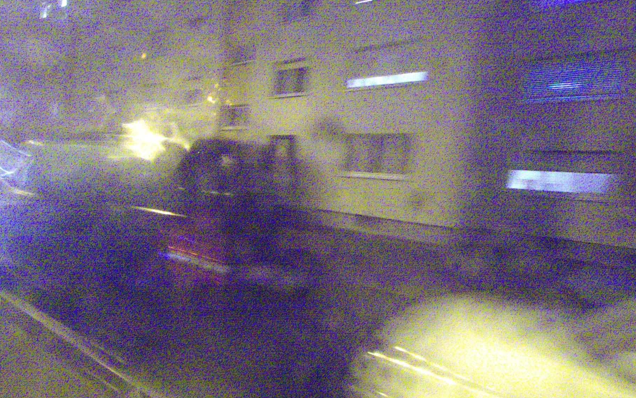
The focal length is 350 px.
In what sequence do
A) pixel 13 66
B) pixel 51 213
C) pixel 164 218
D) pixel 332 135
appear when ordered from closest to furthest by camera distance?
pixel 164 218, pixel 51 213, pixel 332 135, pixel 13 66

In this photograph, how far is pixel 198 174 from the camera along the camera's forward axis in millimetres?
2347

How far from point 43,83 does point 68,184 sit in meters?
34.4

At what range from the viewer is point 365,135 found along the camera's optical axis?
11.5 meters

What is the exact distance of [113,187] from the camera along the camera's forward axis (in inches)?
116

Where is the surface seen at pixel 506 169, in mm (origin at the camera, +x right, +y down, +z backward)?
(6074, -921, -11057)

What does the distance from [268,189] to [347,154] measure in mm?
8805

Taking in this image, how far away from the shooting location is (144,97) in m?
20.1

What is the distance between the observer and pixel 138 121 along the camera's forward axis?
786 inches

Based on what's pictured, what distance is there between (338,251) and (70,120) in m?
27.7

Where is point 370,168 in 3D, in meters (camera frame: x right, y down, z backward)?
(1.76, -0.98, -11.67)

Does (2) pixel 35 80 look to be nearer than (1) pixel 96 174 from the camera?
No

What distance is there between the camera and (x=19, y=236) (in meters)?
3.69

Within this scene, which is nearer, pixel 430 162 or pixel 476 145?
pixel 430 162

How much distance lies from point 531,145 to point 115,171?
11.4 meters

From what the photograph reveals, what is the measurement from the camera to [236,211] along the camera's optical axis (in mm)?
2546

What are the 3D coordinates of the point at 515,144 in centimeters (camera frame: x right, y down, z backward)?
(627, -166, -1093)

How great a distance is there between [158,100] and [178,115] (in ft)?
8.32

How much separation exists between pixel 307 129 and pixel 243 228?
10498mm

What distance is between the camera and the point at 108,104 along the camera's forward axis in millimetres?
22752

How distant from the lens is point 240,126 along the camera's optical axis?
51.0ft

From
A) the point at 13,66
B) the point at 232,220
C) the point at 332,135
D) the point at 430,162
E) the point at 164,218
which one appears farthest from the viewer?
the point at 13,66
